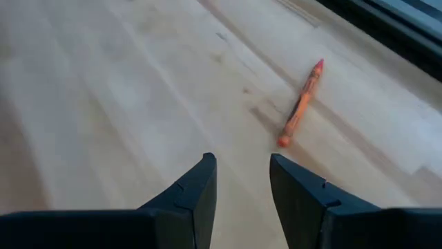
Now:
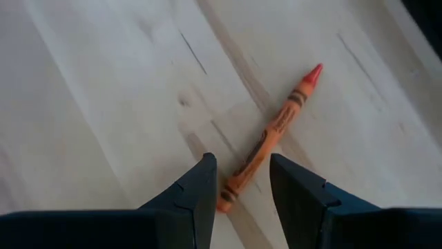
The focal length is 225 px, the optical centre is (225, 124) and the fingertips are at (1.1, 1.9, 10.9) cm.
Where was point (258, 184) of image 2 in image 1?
[305, 127]
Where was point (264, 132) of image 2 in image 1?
[299, 96]
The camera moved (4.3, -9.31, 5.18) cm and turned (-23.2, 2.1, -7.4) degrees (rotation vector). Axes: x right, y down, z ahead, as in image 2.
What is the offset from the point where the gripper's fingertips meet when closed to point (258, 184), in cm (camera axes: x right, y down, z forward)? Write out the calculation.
Same point in image 1: (305, 127)
Lens distortion: small
Without the rotation = (305, 127) rotated by (23.2, -2.1, 7.4) degrees = (306, 43)
Shift in y = 43 - 184 = -141 px
Pixels from centre = 43 - 124 = -81 px
Depth = (focal length * move down - pixels from centre * move ahead) / shift = (225 * (-9.31) - (-81) * 5.18) / (-141) = (-2094.75 - (-419.58)) / (-141) = -1675.17 / (-141) = 11.9 cm
Right of the camera = (x - centre x) * depth / focal length = (258 - 225) * 11.9 / 225 = 1.7 cm
Down from the camera = (y - centre y) * depth / focal length = (184 - 124) * 11.9 / 225 = 3.2 cm
Offset = (right, down, depth) - fingertips = (1.7, 3.2, 11.9) - (1.1, 1.9, 10.9) = (0.6, 1.3, 1.0) cm
Between the fingers? maybe
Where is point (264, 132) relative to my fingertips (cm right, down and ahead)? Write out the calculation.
Same point in image 1: (299, 96)
Lens distortion: small
Without the rotation = (299, 96) rotated by (23.2, -2.1, 7.4) degrees = (309, 5)
Shift in y = 5 - 132 = -127 px
Pixels from centre = 5 - 124 = -119 px
Depth = (focal length * move down - pixels from centre * move ahead) / shift = (225 * (-9.31) - (-119) * 5.18) / (-127) = (-2094.75 - (-616.42)) / (-127) = -1478.33 / (-127) = 11.6 cm
Right of the camera = (x - centre x) * depth / focal length = (264 - 225) * 11.6 / 225 = 2.0 cm
Down from the camera = (y - centre y) * depth / focal length = (132 - 124) * 11.6 / 225 = 0.4 cm
Offset = (right, down, depth) - fingertips = (2.0, 0.4, 11.6) - (1.1, 1.9, 10.9) = (0.9, -1.5, 0.7) cm
Between the fingers? maybe
